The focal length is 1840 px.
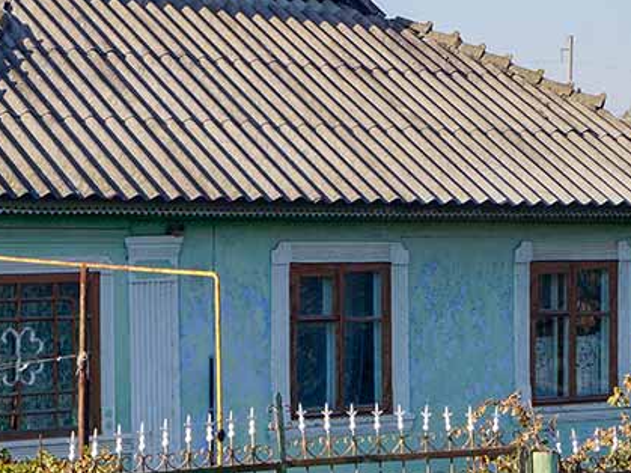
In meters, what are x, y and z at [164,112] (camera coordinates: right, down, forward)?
(-1.34, -1.11, 16.43)

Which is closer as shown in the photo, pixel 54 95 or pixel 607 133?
pixel 54 95

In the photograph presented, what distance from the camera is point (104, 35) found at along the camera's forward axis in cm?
1754

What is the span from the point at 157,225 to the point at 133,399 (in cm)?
144

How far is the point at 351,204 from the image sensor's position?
51.0 feet

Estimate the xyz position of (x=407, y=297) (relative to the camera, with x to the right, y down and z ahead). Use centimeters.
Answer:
(81, 54, 1634)

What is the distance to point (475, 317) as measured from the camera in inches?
662

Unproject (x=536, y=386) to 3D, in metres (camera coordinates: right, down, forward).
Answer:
(2.07, 1.40, 17.28)

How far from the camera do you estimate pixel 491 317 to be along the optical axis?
16919 millimetres

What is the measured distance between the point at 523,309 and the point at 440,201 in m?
1.68

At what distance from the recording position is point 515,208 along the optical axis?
16523mm

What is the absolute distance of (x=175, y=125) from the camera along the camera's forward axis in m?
16.2

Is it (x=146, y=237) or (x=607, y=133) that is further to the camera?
(x=607, y=133)

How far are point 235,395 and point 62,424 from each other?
62.6 inches

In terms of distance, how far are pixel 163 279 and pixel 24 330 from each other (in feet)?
4.14

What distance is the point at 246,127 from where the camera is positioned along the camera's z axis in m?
16.6

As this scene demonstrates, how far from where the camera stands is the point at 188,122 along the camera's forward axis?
16323 millimetres

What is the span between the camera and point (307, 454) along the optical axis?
31.4 ft

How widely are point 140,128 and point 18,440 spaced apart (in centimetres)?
315

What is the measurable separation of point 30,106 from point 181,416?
296 cm
